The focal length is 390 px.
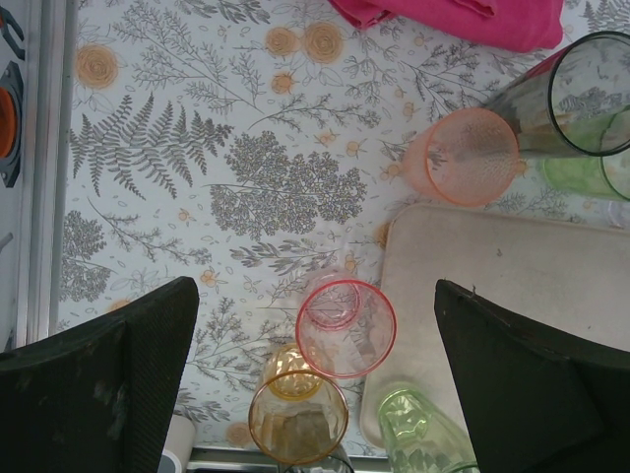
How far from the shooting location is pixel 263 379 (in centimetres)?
32.6

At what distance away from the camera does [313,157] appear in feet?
1.269

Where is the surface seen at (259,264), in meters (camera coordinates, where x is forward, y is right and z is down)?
(0.394, -0.053, 0.028)

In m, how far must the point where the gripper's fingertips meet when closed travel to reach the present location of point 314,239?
0.247

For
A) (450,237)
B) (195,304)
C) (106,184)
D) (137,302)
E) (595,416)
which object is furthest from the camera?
(450,237)

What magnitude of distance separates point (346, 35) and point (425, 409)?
371mm

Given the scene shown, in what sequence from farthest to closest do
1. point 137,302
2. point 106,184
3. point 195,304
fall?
point 106,184
point 195,304
point 137,302

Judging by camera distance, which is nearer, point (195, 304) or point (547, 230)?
point (195, 304)

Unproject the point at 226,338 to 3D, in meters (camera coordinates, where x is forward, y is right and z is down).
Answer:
(0.399, -0.087, 0.105)

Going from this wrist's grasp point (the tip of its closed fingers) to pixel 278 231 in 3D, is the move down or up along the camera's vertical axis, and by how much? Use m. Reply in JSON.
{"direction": "up", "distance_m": 0.025}

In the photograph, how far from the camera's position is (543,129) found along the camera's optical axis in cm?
27.4

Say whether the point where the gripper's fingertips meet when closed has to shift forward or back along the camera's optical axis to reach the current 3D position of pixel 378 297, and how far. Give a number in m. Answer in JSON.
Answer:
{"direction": "forward", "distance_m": 0.173}

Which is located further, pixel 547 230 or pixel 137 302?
pixel 547 230

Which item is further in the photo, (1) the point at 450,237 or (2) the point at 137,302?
(1) the point at 450,237

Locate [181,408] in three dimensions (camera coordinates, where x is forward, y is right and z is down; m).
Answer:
(0.403, -0.136, 0.180)

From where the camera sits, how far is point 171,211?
380mm

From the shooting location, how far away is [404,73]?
15.18 inches

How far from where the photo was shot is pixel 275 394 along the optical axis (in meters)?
0.402

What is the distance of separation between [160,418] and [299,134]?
31.3 cm

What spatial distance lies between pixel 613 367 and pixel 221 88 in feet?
1.232

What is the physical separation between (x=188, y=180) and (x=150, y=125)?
63mm

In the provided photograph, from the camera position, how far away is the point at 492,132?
31.8cm

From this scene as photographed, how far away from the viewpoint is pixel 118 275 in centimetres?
38.2

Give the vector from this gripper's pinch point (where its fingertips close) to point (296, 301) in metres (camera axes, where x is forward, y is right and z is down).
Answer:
(0.252, -0.016, 0.047)

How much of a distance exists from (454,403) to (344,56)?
1.270ft

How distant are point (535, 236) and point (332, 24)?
30.6cm

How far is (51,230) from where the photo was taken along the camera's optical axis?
1.234 feet
